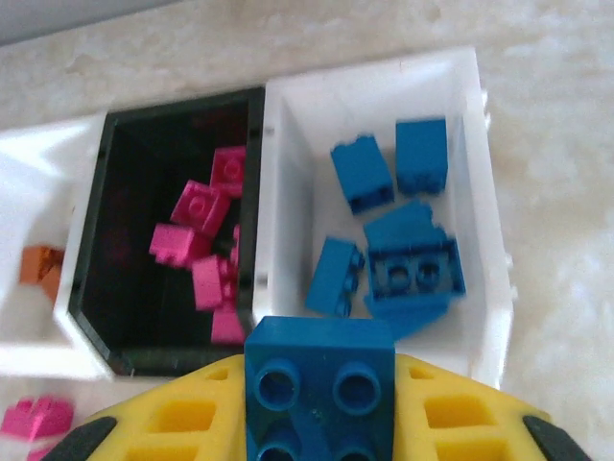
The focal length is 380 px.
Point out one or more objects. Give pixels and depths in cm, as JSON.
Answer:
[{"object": "blue lego", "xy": [318, 379], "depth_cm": 7.4}, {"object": "black container", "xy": [97, 289], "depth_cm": 23.6}]

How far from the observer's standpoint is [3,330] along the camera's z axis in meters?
0.29

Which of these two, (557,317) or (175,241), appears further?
(175,241)

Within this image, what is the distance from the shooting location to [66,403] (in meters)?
0.29

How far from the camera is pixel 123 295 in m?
0.26

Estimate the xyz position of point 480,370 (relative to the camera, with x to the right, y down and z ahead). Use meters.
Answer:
(0.086, 0.067, 0.186)

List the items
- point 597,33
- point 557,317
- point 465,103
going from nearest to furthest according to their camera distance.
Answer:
point 465,103
point 557,317
point 597,33

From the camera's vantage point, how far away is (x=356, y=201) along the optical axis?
25.7 cm

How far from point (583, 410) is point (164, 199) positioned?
31.4 centimetres

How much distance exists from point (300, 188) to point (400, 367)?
0.18m

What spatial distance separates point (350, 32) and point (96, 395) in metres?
0.36

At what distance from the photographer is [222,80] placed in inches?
13.74

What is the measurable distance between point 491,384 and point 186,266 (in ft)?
0.69

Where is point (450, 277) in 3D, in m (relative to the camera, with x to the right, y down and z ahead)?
(0.075, 0.022, 0.196)

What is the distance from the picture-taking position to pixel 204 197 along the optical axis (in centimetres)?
29.0

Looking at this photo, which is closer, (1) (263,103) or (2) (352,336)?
(2) (352,336)

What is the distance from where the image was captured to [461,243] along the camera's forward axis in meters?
0.21

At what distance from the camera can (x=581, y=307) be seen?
0.22m
